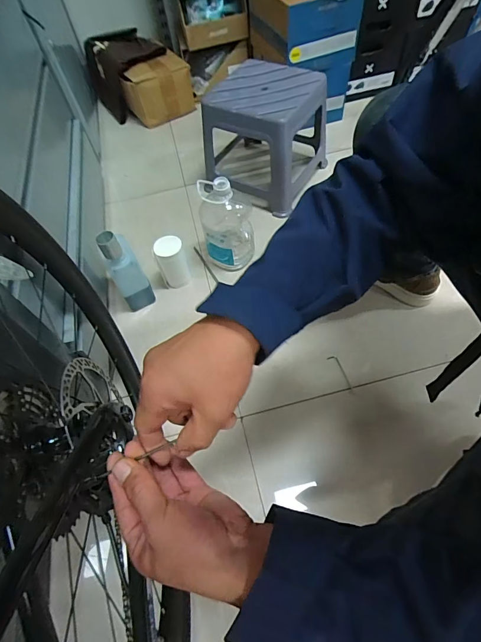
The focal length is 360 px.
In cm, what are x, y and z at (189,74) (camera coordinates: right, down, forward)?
(-18.0, -86.7, 125.9)

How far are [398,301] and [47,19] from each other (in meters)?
1.45

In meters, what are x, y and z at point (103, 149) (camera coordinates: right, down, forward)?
(-0.462, -0.580, 1.210)

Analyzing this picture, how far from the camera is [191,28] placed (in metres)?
1.19

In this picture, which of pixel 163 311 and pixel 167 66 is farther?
pixel 167 66

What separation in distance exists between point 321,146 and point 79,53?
976mm

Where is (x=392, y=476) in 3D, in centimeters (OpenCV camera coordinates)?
(28.0, 28.7, 66.0)

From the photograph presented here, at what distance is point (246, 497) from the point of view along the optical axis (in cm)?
64.7

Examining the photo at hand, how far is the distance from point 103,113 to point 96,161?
1.217 ft

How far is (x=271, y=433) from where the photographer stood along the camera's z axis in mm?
723

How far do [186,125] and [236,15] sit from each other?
14.50 inches

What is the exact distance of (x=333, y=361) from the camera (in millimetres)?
802

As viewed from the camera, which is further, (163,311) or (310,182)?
(310,182)

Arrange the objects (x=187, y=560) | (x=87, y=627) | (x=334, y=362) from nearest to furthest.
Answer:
1. (x=187, y=560)
2. (x=87, y=627)
3. (x=334, y=362)

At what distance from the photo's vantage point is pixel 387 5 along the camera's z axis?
105.6 cm

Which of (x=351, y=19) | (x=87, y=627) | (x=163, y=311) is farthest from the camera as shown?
(x=351, y=19)

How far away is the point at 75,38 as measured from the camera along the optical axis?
4.175ft

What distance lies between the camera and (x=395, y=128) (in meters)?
0.29

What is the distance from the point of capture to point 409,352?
795mm

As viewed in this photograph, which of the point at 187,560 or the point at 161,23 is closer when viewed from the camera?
the point at 187,560

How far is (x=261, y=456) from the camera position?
0.70m

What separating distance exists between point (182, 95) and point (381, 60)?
675 millimetres

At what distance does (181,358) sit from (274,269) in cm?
10.8
